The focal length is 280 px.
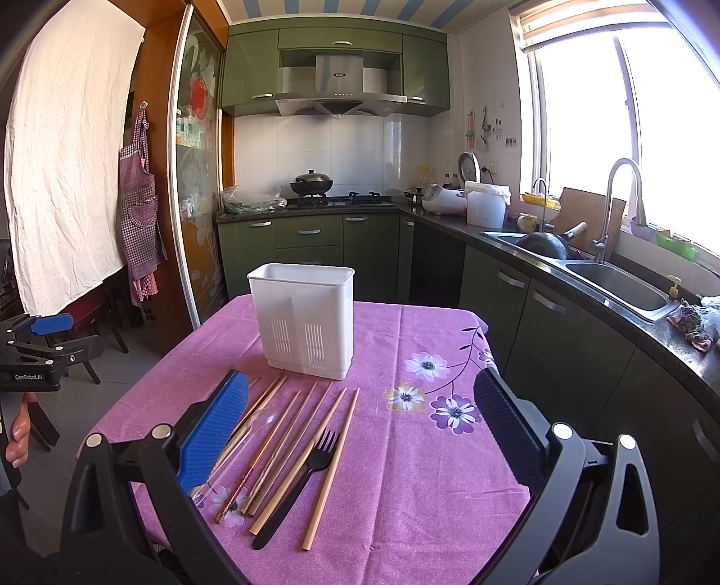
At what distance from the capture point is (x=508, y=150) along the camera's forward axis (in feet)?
4.460

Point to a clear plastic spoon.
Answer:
(250,432)

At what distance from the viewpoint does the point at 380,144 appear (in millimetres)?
2153

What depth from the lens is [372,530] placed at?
19.5 cm

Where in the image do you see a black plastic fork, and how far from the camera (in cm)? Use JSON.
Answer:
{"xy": [299, 485], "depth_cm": 24.0}

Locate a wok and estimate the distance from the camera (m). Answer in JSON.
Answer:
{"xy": [311, 183], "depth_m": 1.842}

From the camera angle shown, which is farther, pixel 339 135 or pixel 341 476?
pixel 339 135

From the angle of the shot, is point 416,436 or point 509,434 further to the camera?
point 416,436

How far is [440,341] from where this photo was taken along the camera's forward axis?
498 millimetres

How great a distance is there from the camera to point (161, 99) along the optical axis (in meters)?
0.852

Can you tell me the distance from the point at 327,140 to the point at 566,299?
2160 millimetres

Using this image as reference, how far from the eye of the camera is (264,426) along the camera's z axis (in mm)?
316

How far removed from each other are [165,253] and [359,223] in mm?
1256

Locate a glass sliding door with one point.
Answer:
[197,202]

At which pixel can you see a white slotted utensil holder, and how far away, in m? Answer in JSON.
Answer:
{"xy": [303, 315], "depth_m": 0.365}

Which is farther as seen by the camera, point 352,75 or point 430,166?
point 430,166

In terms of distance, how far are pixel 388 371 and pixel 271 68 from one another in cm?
215.1

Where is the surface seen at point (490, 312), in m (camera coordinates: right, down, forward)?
(0.492, 0.056, 0.944)

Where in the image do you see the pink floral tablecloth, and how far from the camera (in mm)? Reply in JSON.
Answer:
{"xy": [405, 472], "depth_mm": 259}

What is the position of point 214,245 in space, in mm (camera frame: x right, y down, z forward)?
(-991, -362, 1719)

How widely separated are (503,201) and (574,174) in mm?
504

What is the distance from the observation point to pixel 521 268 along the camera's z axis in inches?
29.27

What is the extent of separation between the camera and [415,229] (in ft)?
5.338
